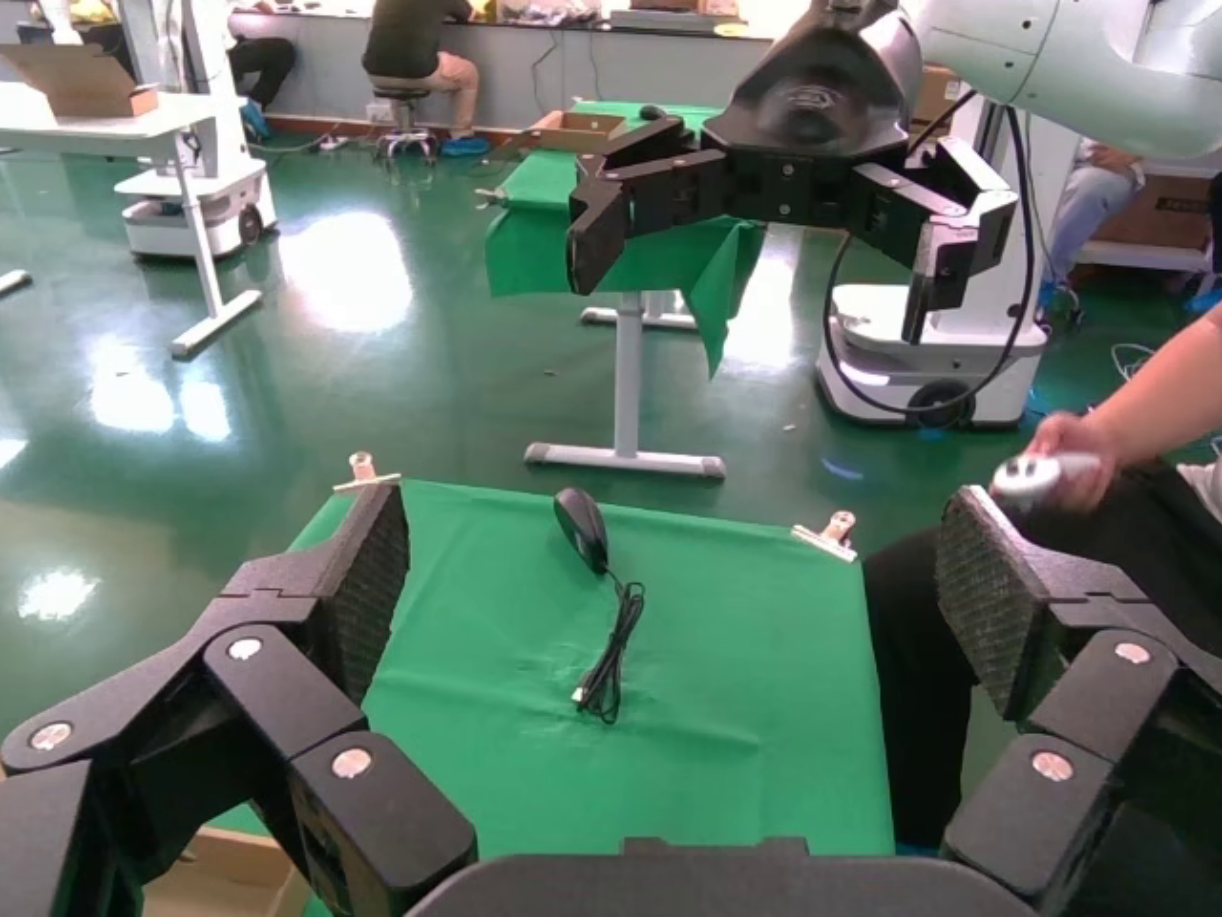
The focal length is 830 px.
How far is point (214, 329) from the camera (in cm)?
322.9
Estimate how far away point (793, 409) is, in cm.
271.5
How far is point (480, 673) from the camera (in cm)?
73.8
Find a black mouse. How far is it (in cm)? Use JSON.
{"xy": [577, 514], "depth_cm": 86.3}
